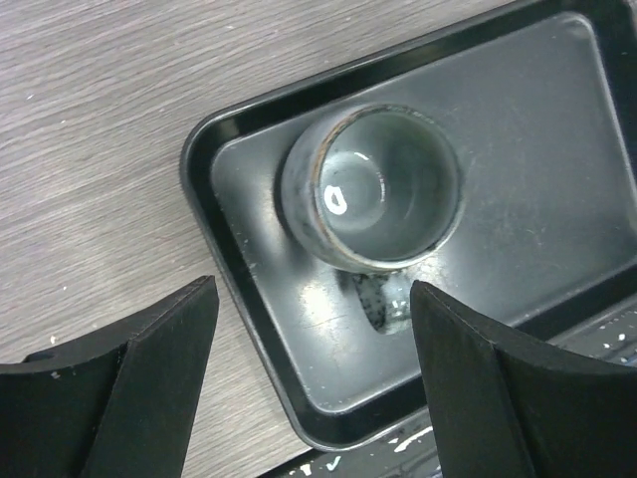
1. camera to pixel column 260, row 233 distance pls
Depth: 26.3 cm.
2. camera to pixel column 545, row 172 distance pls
Depth: 30.1 cm.
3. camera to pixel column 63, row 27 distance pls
Depth: 23.0 cm.
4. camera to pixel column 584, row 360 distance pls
Depth: 7.2 cm.
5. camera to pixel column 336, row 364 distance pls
Depth: 28.2 cm.
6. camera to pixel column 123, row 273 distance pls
Depth: 25.0 cm.
